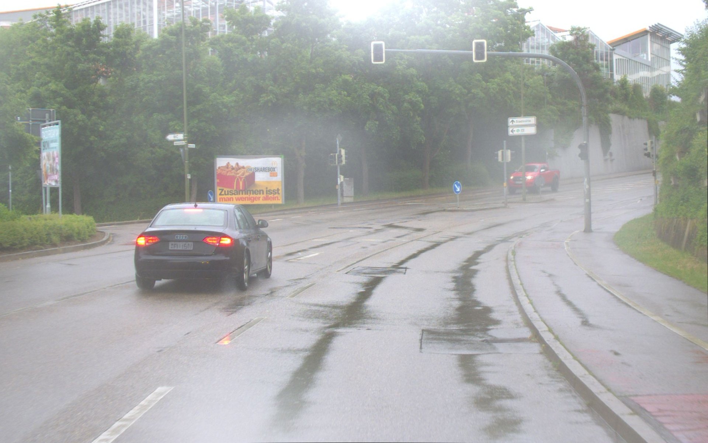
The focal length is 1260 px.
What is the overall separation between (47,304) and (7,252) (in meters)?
11.8

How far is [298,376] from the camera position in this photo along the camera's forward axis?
10944 millimetres

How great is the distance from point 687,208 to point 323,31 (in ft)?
140

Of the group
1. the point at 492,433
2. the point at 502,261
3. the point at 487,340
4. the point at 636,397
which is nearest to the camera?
the point at 492,433

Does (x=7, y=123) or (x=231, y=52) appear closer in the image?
(x=7, y=123)

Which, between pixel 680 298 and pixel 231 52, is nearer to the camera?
pixel 680 298

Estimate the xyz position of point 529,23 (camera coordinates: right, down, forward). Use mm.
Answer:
(11271, -12146, 79953)

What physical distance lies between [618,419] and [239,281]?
11.4 m

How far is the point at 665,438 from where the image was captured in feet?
25.1

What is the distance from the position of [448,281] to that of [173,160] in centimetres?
5073

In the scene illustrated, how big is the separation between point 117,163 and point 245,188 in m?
8.88

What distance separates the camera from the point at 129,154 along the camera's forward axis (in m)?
72.7

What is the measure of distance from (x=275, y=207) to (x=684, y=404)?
198 ft

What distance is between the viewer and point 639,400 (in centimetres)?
897

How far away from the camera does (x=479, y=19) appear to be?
78605mm

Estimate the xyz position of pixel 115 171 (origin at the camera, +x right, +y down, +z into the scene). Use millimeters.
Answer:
(-12941, -2484, 69289)

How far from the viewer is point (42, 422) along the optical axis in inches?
336

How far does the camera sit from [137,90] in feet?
229

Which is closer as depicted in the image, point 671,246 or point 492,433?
point 492,433

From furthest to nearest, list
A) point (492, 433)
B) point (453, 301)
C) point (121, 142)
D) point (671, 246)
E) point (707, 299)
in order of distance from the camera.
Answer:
point (121, 142)
point (671, 246)
point (453, 301)
point (707, 299)
point (492, 433)

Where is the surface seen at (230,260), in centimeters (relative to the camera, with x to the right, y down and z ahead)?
(-184, 65, 1910)

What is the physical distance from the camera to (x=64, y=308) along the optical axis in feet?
55.4

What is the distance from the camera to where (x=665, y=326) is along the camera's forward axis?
1402cm
